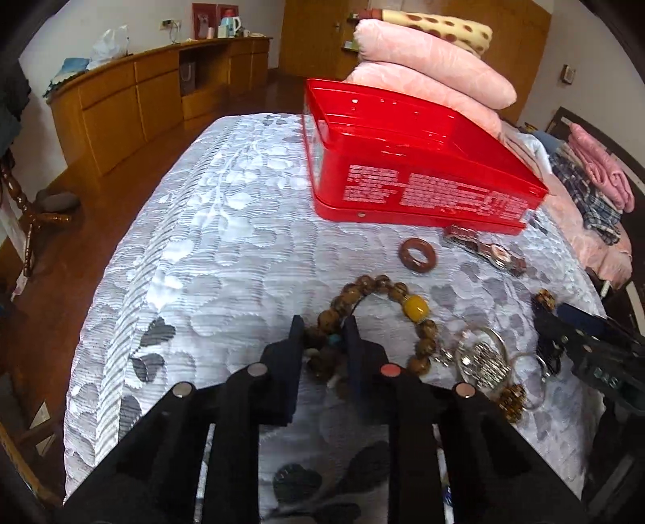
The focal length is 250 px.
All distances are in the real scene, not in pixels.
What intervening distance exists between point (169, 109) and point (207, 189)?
64.36 inches

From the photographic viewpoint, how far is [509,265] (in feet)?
0.59

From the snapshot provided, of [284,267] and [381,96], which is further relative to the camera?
[381,96]

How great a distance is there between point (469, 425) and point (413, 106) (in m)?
0.40

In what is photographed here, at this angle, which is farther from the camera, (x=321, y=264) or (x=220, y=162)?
(x=220, y=162)

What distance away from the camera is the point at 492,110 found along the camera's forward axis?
68.6cm

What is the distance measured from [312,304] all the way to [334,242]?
0.05m

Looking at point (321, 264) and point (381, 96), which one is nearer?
point (321, 264)

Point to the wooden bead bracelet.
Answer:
(379, 318)

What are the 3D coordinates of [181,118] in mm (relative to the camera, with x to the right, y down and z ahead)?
(-1006, -1033, 1308)

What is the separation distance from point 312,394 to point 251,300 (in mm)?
61

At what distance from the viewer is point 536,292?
0.568 ft

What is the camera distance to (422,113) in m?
0.32

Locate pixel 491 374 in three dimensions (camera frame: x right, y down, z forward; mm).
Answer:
(104, 68, 118)

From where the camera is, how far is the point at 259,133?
273 millimetres

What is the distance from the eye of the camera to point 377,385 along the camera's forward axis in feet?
0.23

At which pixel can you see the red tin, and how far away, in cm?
(410, 169), 15.2 cm

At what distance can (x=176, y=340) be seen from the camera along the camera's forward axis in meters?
0.11

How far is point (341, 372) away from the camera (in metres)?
0.12
